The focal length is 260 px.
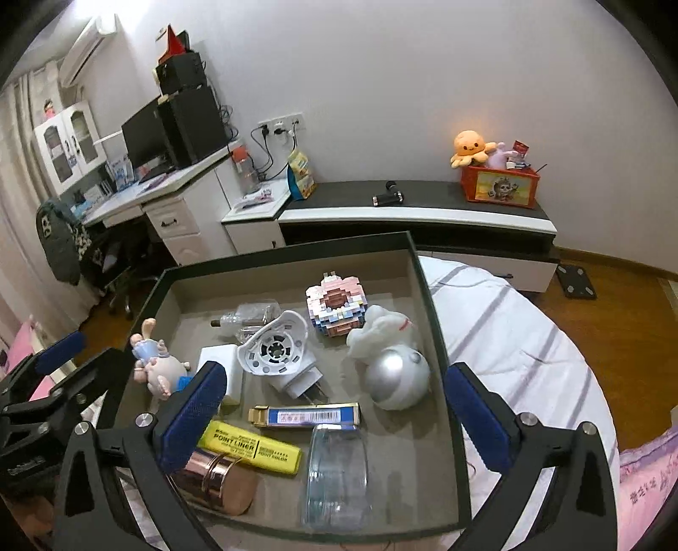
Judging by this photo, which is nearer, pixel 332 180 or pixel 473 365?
pixel 473 365

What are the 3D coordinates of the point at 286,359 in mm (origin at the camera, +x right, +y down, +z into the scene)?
(-34, 49, 181)

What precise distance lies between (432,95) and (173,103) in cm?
111.7

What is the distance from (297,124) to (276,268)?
113.3 centimetres

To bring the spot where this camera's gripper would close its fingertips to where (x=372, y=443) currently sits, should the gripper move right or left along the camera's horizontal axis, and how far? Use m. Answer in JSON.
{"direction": "right", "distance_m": 0.026}

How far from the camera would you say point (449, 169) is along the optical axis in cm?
104.8

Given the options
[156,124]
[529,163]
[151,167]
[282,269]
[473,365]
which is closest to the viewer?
[473,365]

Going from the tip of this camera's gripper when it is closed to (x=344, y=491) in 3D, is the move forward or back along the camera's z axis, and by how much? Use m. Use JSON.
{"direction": "back", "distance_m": 0.024}

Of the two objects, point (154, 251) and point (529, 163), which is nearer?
point (529, 163)

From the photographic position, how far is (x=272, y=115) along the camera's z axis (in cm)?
105.6

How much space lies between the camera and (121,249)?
1323 mm

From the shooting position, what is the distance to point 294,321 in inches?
7.28

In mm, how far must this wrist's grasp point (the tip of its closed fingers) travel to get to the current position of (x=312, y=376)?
63

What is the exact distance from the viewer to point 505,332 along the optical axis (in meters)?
0.196

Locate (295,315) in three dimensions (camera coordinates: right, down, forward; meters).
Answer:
(-0.027, 0.017, 0.182)

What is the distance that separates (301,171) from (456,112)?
75.9cm

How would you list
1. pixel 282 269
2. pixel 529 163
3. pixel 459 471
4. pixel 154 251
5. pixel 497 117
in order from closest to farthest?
pixel 459 471 → pixel 282 269 → pixel 497 117 → pixel 529 163 → pixel 154 251

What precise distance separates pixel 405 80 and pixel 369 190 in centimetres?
55.0

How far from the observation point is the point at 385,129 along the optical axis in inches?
39.41

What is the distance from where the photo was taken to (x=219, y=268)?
0.263 meters

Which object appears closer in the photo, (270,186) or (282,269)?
(282,269)

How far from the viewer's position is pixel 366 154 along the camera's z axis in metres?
1.115

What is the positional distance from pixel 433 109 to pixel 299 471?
4.086 feet

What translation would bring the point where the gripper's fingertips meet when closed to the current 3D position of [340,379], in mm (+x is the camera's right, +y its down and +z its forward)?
(4, 35, 71)

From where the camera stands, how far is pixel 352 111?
973 mm

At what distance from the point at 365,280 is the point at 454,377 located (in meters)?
0.172

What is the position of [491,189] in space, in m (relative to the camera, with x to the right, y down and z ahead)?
(0.637, -0.408, 0.862)
